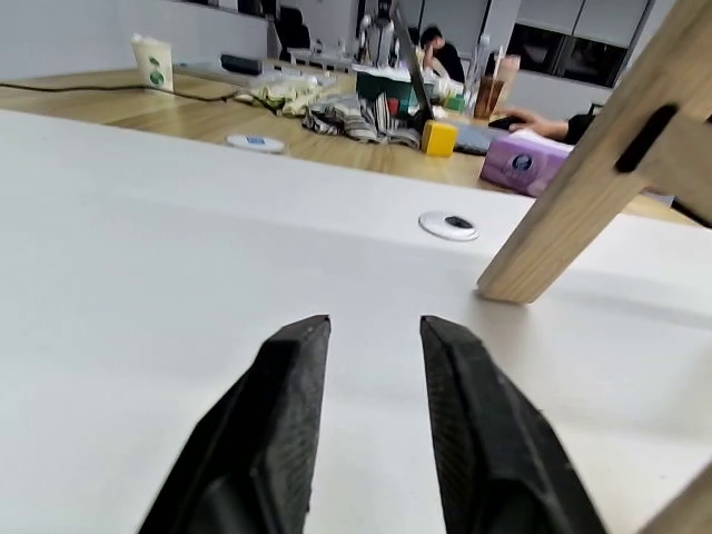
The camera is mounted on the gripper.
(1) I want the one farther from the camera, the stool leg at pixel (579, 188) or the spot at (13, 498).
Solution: the stool leg at pixel (579, 188)
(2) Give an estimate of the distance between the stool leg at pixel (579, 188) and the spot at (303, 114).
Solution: 25.0 inches
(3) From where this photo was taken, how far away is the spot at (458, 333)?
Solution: 3.1 inches
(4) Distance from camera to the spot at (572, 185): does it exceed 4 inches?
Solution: yes
